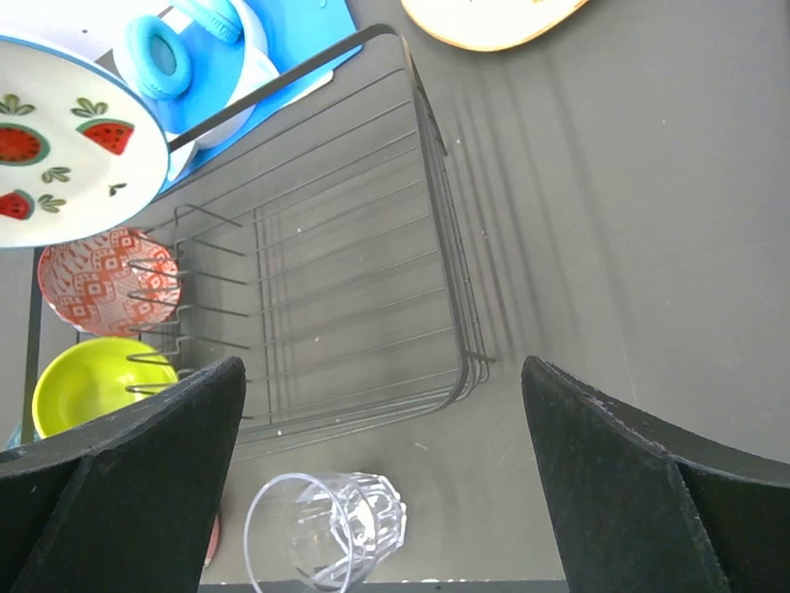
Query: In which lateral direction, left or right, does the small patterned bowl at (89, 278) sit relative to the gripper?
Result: left
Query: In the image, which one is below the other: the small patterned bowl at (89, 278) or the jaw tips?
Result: the jaw tips
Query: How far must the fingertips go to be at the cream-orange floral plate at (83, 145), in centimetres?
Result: about 31.9 centimetres
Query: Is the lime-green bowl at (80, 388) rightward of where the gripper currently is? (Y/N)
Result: N
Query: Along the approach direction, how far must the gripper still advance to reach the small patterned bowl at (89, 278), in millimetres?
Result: about 236 millimetres
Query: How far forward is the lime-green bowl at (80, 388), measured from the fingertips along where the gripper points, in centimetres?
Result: about 13.0 centimetres
